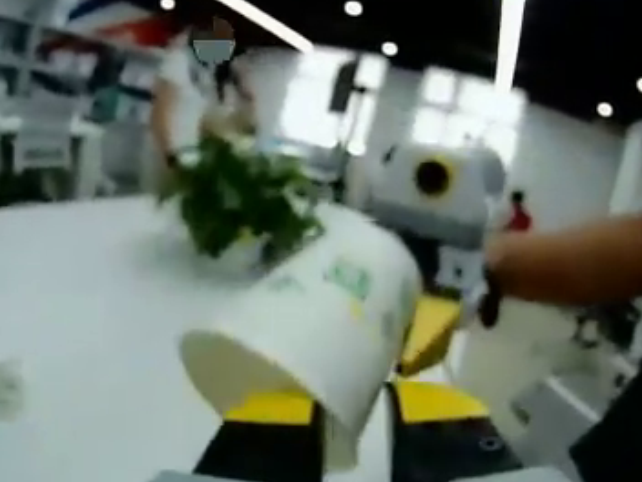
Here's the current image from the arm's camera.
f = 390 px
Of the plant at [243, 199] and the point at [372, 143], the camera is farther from the point at [372, 143].
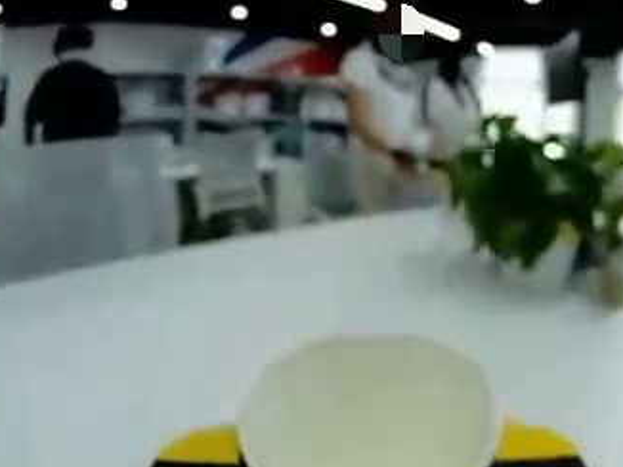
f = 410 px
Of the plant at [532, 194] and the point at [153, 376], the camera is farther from the plant at [532, 194].
